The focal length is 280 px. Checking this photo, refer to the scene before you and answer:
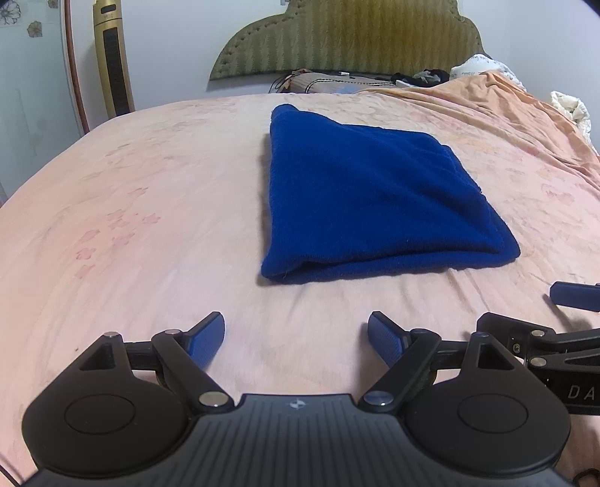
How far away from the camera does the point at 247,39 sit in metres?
1.06

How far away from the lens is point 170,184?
286 millimetres

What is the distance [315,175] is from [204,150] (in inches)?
8.23

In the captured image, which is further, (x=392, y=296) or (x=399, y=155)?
(x=399, y=155)

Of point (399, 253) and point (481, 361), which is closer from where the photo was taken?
point (481, 361)

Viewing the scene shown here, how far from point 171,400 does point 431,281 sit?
179mm

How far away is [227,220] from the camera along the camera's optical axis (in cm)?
23.5

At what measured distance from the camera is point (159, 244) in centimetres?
21.2

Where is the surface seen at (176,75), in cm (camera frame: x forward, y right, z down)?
(110.8, -59.6, -85.7)

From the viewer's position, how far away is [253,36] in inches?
41.70

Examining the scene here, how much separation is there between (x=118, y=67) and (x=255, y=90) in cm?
70.4

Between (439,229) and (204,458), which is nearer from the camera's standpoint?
(204,458)

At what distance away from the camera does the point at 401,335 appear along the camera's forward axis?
0.348 feet

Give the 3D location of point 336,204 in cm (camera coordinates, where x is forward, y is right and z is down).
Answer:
(20.3, 2.9, -3.2)

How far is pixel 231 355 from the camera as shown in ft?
0.47

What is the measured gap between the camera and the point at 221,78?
1185mm

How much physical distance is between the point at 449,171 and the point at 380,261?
0.441ft

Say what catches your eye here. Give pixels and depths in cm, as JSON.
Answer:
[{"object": "dark blue knitted garment", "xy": [368, 195], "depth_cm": 20.9}, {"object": "pink bedsheet", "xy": [149, 224], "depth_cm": 23.1}, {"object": "green padded headboard", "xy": [348, 33], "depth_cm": 113.6}]
